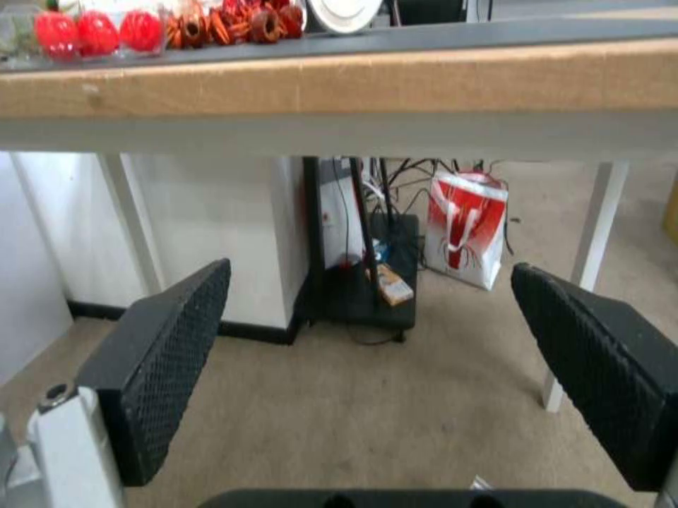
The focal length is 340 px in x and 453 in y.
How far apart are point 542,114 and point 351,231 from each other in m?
1.035

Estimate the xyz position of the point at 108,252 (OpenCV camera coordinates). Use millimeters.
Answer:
(-807, -8, 1179)

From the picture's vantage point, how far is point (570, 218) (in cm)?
174.9

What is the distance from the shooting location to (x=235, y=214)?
39.71 inches

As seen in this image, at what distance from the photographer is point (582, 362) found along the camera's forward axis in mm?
89

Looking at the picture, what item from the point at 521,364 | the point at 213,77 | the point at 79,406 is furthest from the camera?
the point at 521,364

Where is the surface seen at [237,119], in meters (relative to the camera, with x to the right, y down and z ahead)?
(-0.069, -0.068, 0.227)

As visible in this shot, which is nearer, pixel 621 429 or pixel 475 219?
pixel 621 429

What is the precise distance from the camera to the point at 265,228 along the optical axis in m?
1.005

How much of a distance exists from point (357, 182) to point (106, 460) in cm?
99.5

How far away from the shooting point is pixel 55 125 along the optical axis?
252 mm

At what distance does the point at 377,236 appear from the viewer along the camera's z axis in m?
1.474

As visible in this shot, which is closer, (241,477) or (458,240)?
(241,477)

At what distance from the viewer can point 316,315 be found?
45.14 inches

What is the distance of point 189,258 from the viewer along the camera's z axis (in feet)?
3.627

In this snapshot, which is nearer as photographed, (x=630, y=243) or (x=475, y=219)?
(x=475, y=219)

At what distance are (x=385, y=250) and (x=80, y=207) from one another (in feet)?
3.558

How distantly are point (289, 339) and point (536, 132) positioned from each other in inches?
40.45

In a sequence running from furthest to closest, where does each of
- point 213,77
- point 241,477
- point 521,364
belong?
point 521,364 → point 241,477 → point 213,77

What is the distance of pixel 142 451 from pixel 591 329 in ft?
0.348

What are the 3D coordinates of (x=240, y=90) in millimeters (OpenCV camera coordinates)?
(-59, -72, 199)

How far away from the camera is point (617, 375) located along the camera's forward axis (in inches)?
3.05

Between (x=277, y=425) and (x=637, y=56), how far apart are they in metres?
0.924
